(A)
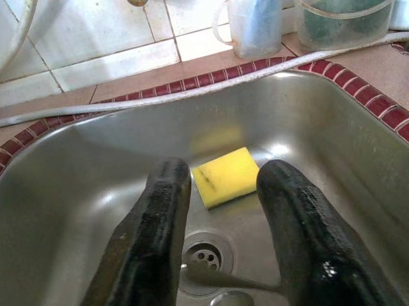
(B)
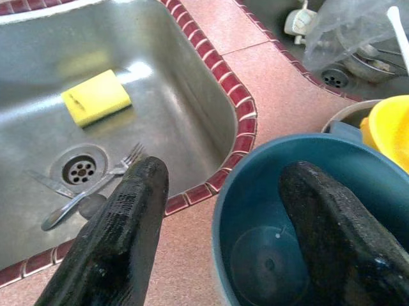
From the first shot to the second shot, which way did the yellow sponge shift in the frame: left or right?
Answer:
left
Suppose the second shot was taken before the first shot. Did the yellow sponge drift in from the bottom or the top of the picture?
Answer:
the top
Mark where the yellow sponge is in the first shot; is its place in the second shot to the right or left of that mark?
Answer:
left
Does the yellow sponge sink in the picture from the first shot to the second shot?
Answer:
no
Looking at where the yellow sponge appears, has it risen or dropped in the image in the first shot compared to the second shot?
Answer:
dropped
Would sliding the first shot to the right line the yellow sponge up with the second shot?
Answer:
no
